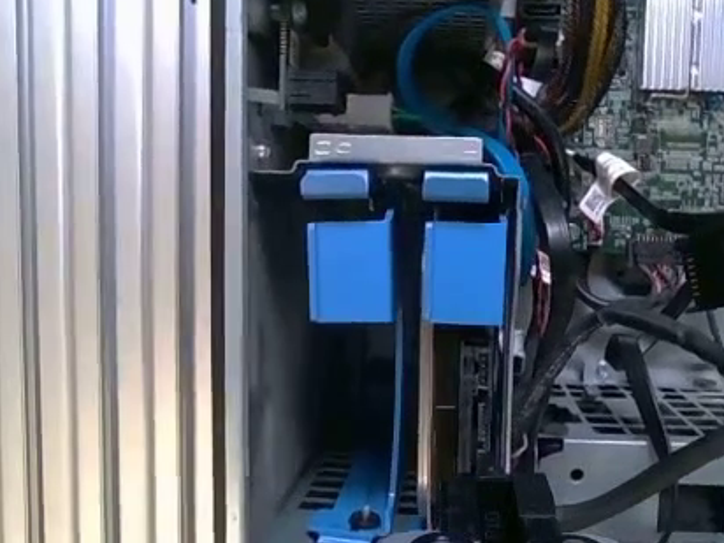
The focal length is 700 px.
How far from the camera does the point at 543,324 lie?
21.8 cm

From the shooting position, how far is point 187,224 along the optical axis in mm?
347

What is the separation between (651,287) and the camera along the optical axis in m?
0.295

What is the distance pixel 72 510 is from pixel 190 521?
0.060 metres

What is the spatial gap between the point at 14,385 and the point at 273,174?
0.248 metres

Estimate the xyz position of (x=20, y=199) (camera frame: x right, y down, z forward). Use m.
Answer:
(-0.165, -0.035, 0.355)

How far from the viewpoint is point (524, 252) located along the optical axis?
21.3 cm

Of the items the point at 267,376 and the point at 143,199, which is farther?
the point at 143,199

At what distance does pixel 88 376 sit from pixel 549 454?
9.24 inches

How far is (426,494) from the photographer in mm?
189

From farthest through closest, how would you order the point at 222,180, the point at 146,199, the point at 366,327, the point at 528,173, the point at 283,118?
the point at 146,199 > the point at 366,327 > the point at 528,173 > the point at 283,118 > the point at 222,180

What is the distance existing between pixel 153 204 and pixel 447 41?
0.172 m

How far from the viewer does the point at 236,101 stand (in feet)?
0.552

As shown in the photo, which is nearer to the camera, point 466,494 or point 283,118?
point 466,494

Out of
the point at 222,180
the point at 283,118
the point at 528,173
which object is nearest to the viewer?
the point at 222,180

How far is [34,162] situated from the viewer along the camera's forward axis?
354 mm

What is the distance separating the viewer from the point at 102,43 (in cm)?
34.7

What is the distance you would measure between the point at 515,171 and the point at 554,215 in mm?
18

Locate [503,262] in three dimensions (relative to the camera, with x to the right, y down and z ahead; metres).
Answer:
(0.036, -0.002, 0.174)

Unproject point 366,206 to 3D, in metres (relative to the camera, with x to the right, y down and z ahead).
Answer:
(0.001, -0.017, 0.181)

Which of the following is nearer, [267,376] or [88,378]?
[267,376]

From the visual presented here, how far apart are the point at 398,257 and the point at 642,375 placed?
0.109 metres

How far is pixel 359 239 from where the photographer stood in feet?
0.584
